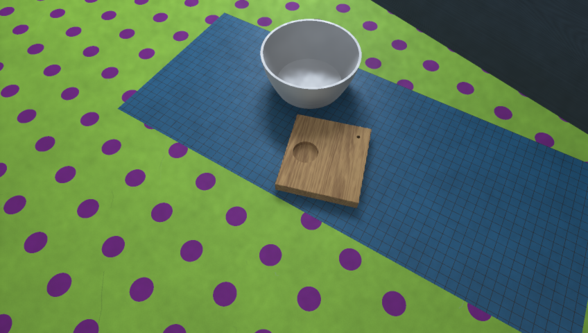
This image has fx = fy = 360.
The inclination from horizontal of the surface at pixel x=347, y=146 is 0 degrees.
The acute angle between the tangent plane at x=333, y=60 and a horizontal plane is 67 degrees.
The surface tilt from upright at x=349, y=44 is 11 degrees.
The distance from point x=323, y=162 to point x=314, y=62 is 7 in.
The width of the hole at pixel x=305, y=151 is 1 in.
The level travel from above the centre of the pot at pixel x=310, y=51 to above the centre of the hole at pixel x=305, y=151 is 5 in.
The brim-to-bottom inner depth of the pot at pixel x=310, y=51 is 2 in.
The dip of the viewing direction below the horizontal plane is 59 degrees.
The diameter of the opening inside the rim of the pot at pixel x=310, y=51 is 5 in.
